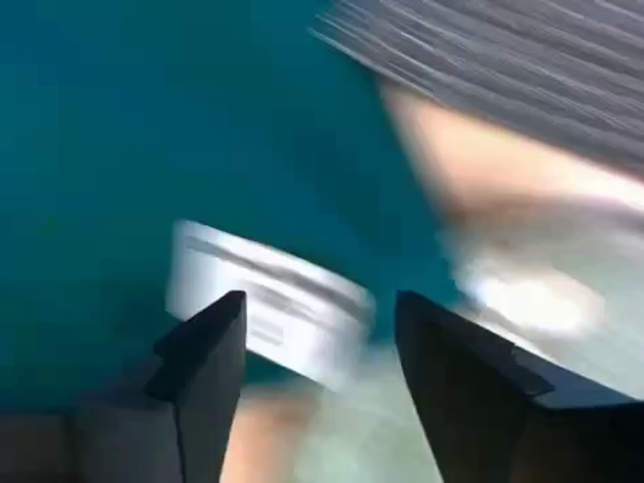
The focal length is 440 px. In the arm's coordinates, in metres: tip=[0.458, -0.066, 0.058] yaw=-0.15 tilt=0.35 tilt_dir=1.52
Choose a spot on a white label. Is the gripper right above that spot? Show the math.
White label: at (269, 315)
Where the gripper would land: (326, 291)
Error right in the picture ~ -0.022 m
Error up in the picture ~ -0.009 m
Picture right, in the arm's axes = (cos(yaw), sin(yaw)) = (cos(-0.15), sin(-0.15)) = (0.989, -0.149)
Picture up, in the arm's axes = (-sin(yaw), cos(yaw)) = (0.149, 0.989)
Move = error right * picture right + error up * picture up = -0.022 * (0.989, -0.149) + (-0.009) * (0.149, 0.989) = (-0.023, -0.006) m
Goal = tip + move = (0.458, -0.066) + (-0.023, -0.006) = (0.435, -0.072) m
Length of the move = sqrt((-0.023)**2 + (-0.006)**2) = 0.024 m
Lined up (within 0.02 m)? 0.024 >= 0.02, so no
